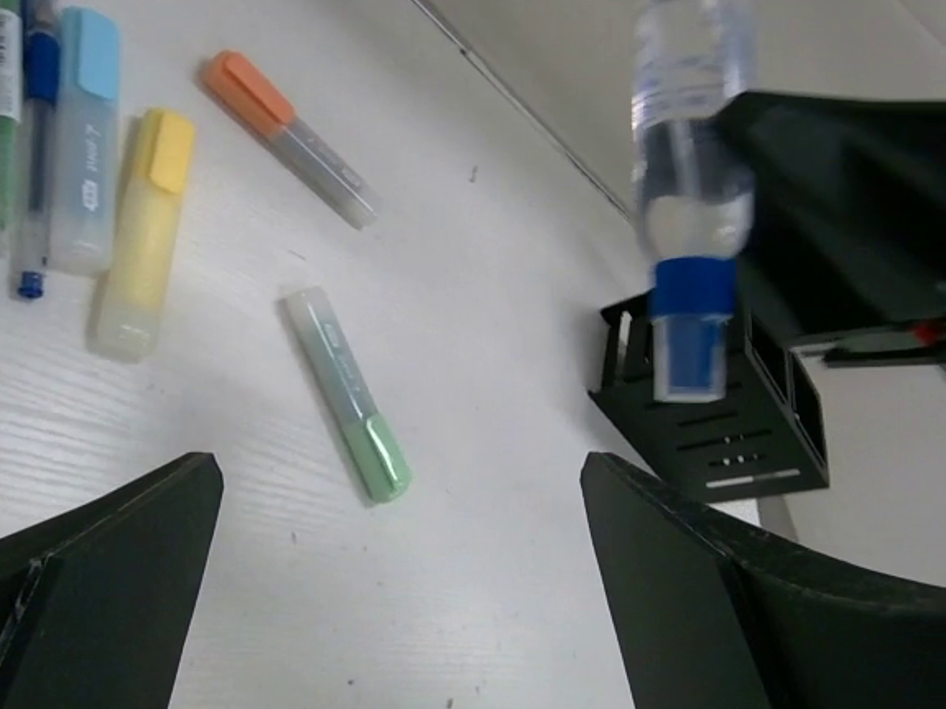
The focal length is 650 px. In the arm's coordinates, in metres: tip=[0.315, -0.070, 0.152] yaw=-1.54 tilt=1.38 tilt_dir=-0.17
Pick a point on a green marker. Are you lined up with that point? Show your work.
Green marker: at (4, 213)
Spot straight below the gripper: (135, 546)
Gap right in the picture ≈ -0.073 m
Gap up in the picture ≈ 0.111 m
Picture right, in the arm's axes = (cos(yaw), sin(yaw)) = (cos(-1.54), sin(-1.54)) = (0.031, -1.000)
Picture up, in the arm's axes = (-sin(yaw), cos(yaw)) = (1.000, 0.031)
Move = gap right × picture right + gap up × picture up = -0.073 × (0.031, -1.000) + 0.111 × (1.000, 0.031) = (0.109, 0.076) m
Goal = tip + move = (0.315, -0.070) + (0.109, 0.076) = (0.424, 0.006) m
Length of the move = √(0.109² + 0.076²) = 0.133 m
Lined up (within 0.02 m)? 0.133 ≥ 0.02, so no
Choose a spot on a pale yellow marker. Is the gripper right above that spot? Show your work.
Pale yellow marker: at (147, 231)
Spot straight below the gripper: (135, 546)
Gap right in the picture ≈ -0.024 m
Gap up in the picture ≈ 0.126 m
Picture right, in the arm's axes = (cos(yaw), sin(yaw)) = (cos(-1.54), sin(-1.54)) = (0.031, -1.000)
Picture up, in the arm's axes = (-sin(yaw), cos(yaw)) = (1.000, 0.031)
Move = gap right × picture right + gap up × picture up = -0.024 × (0.031, -1.000) + 0.126 × (1.000, 0.031) = (0.125, 0.028) m
Goal = tip + move = (0.315, -0.070) + (0.125, 0.028) = (0.440, -0.042) m
Length of the move = √(0.125² + 0.028²) = 0.128 m
Lined up (within 0.02 m)? 0.128 ≥ 0.02, so no
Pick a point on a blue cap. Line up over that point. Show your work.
Blue cap: at (88, 32)
Spot straight below the gripper: (135, 546)
Gap right in the picture ≈ -0.066 m
Gap up in the picture ≈ 0.201 m
Picture right, in the arm's axes = (cos(yaw), sin(yaw)) = (cos(-1.54), sin(-1.54)) = (0.031, -1.000)
Picture up, in the arm's axes = (-sin(yaw), cos(yaw)) = (1.000, 0.031)
Move = gap right × picture right + gap up × picture up = -0.066 × (0.031, -1.000) + 0.201 × (1.000, 0.031) = (0.199, 0.072) m
Goal = tip + move = (0.315, -0.070) + (0.199, 0.072) = (0.514, 0.002) m
Length of the move = √(0.199² + 0.072²) = 0.212 m
Lined up already (within 0.02 m)? 0.212 ≥ 0.02, so no
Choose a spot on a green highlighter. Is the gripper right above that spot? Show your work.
Green highlighter: at (377, 456)
Spot straight below the gripper: (135, 546)
Gap right in the picture ≈ 0.108 m
Gap up in the picture ≈ 0.058 m
Picture right, in the arm's axes = (cos(yaw), sin(yaw)) = (cos(-1.54), sin(-1.54)) = (0.031, -1.000)
Picture up, in the arm's axes = (-sin(yaw), cos(yaw)) = (1.000, 0.031)
Move = gap right × picture right + gap up × picture up = 0.108 × (0.031, -1.000) + 0.058 × (1.000, 0.031) = (0.061, -0.106) m
Goal = tip + move = (0.315, -0.070) + (0.061, -0.106) = (0.376, -0.176) m
Length of the move = √(0.061² + (-0.106)²) = 0.122 m
Lined up (within 0.02 m)? 0.122 ≥ 0.02, so no
